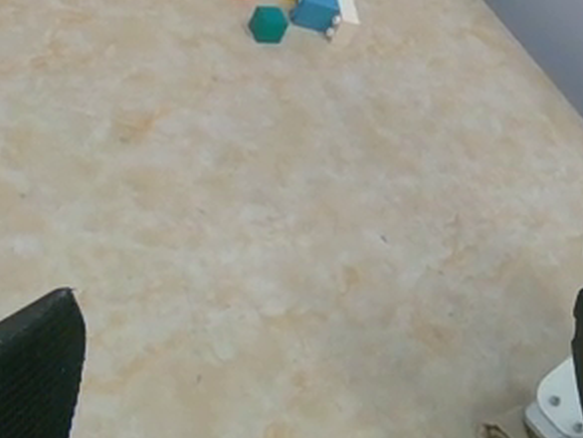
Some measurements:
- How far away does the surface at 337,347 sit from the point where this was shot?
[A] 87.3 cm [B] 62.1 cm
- [B] 62.1 cm
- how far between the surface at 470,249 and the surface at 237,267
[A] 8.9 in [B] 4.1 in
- [A] 8.9 in
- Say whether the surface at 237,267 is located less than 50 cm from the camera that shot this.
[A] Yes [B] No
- [B] No
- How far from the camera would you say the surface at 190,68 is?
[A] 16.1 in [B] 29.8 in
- [B] 29.8 in
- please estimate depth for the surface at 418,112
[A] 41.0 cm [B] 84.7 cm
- [B] 84.7 cm
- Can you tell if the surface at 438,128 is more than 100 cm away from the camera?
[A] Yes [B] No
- [B] No
